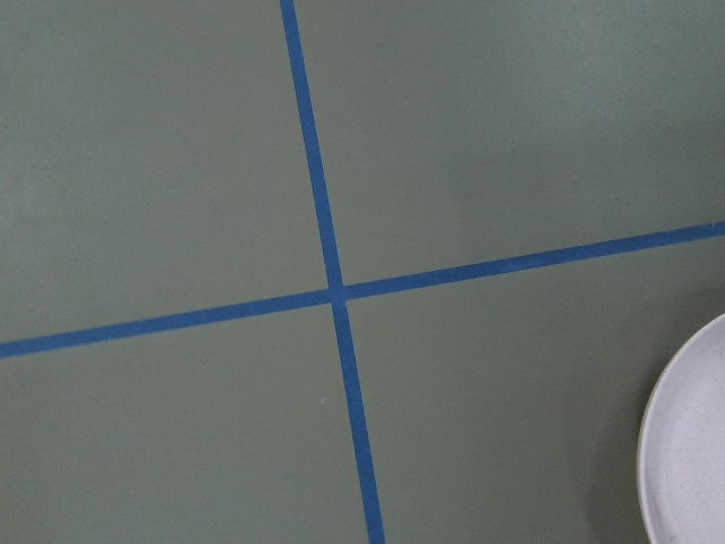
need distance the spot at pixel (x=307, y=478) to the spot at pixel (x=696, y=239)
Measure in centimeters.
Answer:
Around 30.8 cm, point to point.
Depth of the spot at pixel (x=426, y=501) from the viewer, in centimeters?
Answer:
32.9 cm from the camera.
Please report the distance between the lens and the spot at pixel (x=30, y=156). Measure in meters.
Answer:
0.359 m.
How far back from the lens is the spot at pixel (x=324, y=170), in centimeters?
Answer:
It's about 36.5 cm away.
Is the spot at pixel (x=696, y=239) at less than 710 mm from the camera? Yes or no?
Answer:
Yes
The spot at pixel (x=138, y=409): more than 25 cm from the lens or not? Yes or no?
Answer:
Yes
